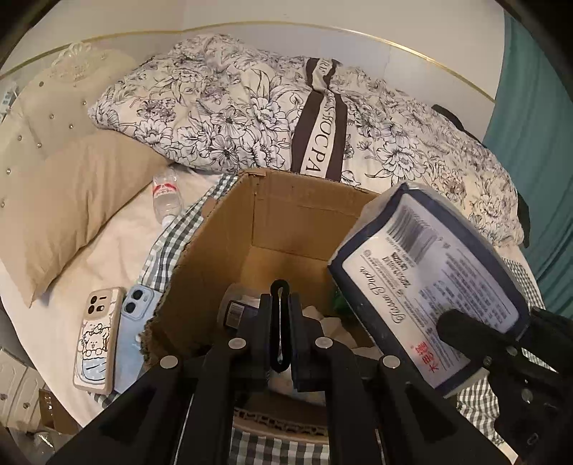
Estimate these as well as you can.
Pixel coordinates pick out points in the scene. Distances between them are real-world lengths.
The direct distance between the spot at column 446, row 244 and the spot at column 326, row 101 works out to 20.9 in.
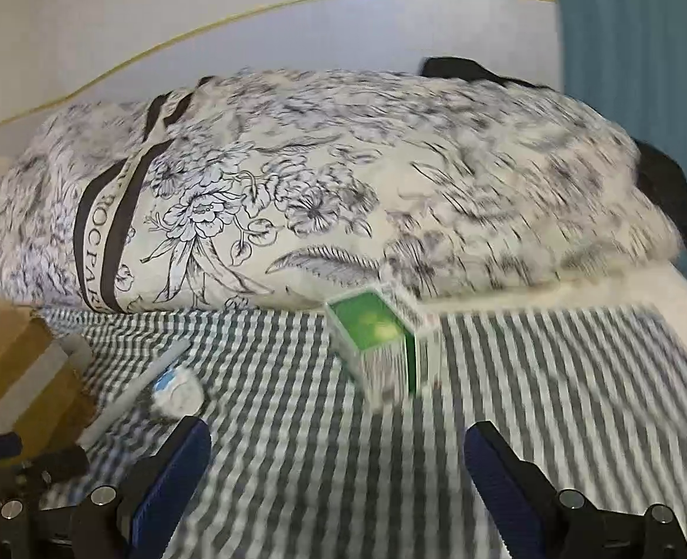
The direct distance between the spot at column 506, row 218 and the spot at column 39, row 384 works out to 22.1 in.
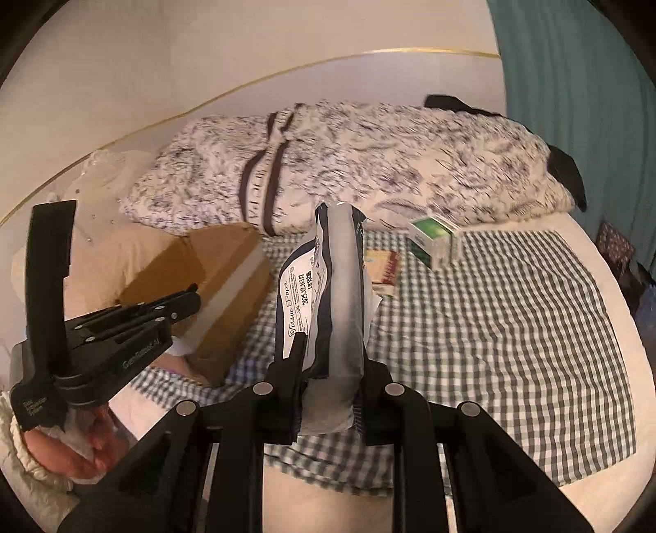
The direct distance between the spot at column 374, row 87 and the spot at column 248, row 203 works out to 36.6 in.
